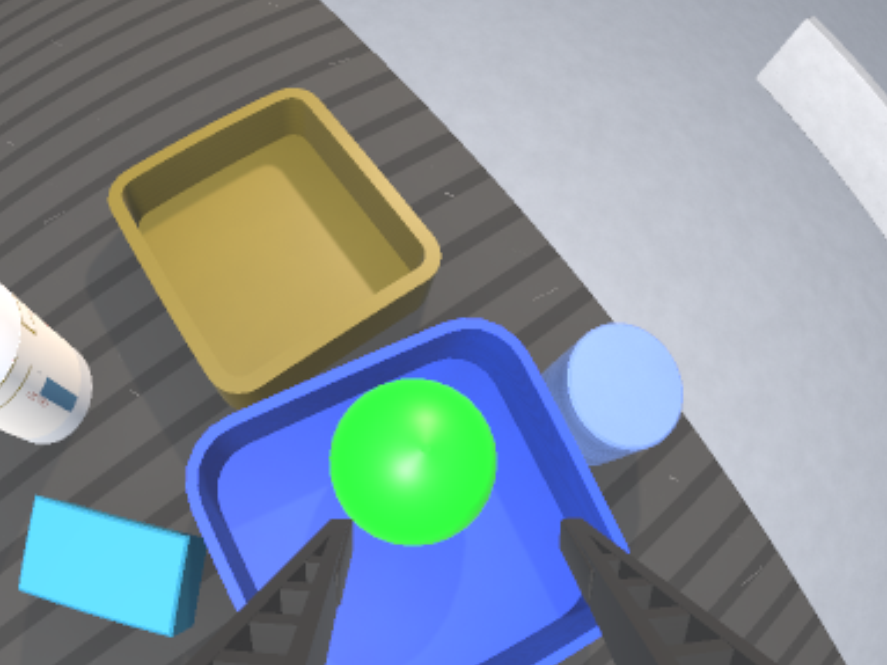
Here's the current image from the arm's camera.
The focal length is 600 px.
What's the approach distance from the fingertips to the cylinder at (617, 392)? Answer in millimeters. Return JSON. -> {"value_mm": 105}
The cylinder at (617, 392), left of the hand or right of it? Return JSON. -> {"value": "right"}
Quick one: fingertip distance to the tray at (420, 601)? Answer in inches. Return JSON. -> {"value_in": 5}
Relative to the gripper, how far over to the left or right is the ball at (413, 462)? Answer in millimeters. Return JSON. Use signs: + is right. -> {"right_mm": -11}
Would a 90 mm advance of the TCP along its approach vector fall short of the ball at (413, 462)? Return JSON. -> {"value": false}
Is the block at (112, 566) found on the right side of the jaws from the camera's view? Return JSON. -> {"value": false}
